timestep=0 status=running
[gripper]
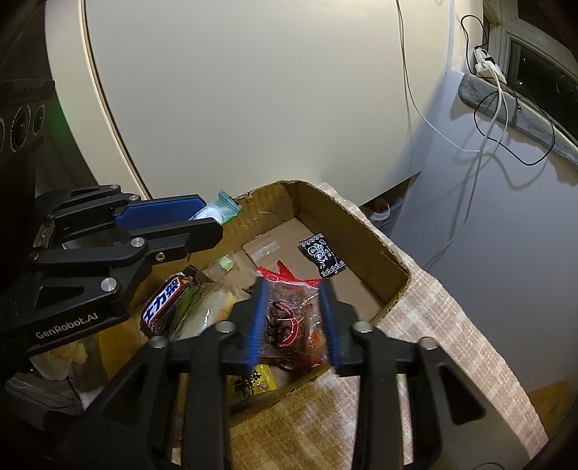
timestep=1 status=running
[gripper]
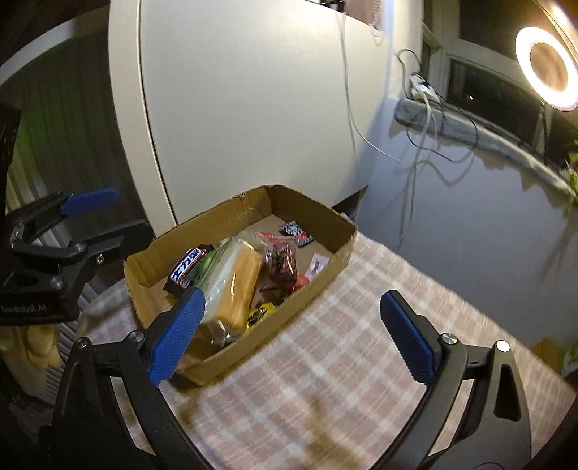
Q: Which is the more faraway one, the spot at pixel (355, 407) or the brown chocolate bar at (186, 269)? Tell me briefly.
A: I'd go with the brown chocolate bar at (186, 269).
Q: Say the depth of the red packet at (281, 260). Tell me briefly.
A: Roughly 230 mm from the viewpoint.
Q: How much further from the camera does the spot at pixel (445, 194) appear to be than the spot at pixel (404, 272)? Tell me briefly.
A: 246 mm behind.
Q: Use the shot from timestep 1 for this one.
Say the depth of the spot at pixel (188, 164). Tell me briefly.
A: The spot at pixel (188, 164) sits about 284 mm away.
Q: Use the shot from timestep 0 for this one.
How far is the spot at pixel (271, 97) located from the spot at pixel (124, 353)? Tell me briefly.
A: They're about 306 mm apart.
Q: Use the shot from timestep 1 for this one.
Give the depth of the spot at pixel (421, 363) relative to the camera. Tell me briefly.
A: Roughly 61 mm from the viewpoint.
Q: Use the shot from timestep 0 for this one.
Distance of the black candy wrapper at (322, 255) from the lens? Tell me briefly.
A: The camera is 227 mm from the black candy wrapper at (322, 255).
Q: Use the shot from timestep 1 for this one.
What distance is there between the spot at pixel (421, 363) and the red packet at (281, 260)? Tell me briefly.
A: Best guess: 179 mm.
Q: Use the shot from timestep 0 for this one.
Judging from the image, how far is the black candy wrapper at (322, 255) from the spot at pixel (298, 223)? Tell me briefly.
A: They're about 62 mm apart.
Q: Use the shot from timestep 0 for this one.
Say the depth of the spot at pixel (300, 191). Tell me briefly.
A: Somewhere near 246 mm.
